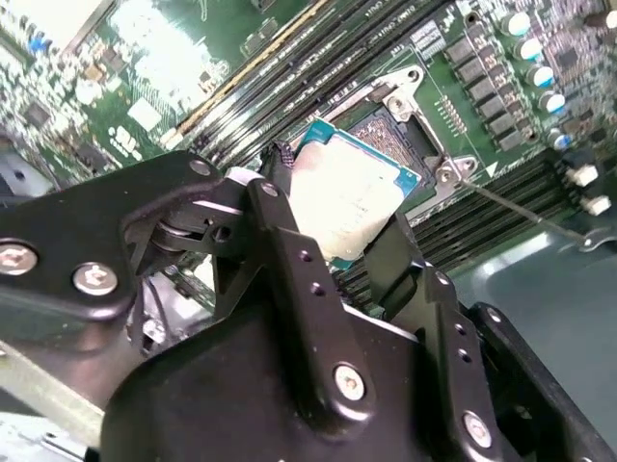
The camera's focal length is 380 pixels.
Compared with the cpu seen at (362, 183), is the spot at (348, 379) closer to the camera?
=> Yes
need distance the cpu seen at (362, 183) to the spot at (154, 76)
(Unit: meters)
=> Around 0.118 m.
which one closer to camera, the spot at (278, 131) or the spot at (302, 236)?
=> The spot at (302, 236), I think.
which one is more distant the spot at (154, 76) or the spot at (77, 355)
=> The spot at (154, 76).
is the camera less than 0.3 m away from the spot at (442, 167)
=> Yes
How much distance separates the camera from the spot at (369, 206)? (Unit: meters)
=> It's roughly 0.149 m from the lens.
